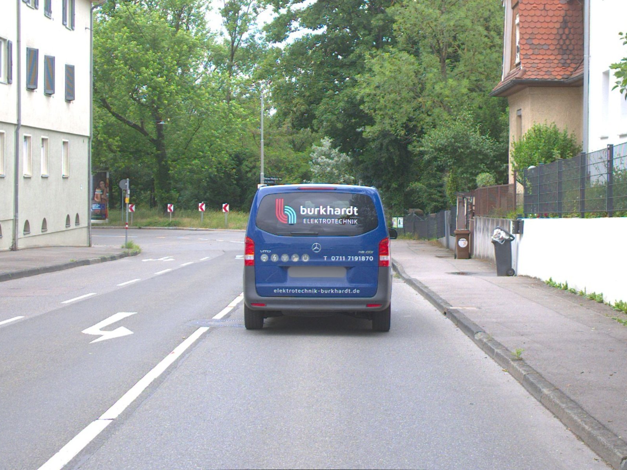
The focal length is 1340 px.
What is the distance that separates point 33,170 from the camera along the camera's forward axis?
46073mm

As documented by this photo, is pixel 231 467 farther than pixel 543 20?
No

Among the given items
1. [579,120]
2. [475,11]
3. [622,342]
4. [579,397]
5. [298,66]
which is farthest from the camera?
[298,66]

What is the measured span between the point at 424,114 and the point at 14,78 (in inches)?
623

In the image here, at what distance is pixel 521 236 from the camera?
31.3 m

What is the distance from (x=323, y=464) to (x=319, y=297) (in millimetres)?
7640

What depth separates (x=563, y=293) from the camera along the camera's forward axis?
2361 centimetres

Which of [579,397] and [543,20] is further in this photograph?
[543,20]

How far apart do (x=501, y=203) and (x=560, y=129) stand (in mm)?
2676

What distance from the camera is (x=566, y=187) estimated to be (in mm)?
27022

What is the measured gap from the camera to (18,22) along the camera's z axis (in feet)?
143

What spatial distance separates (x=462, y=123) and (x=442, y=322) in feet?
96.3

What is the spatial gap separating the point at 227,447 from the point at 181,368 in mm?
4360

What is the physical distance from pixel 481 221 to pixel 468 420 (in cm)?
3394

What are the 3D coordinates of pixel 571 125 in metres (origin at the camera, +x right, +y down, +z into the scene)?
(7.32, -3.11, 38.18)

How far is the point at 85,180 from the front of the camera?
55.3 metres

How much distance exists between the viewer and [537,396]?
11.6 meters

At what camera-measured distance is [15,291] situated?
26.0 meters

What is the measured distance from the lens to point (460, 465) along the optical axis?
8522 millimetres

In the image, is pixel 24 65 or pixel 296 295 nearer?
pixel 296 295

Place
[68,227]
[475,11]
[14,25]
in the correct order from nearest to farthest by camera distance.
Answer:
[14,25] → [475,11] → [68,227]

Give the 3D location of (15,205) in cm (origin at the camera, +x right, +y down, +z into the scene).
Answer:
(-970, -97, 4369)

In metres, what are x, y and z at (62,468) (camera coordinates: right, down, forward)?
(-1.50, 1.38, 8.01)
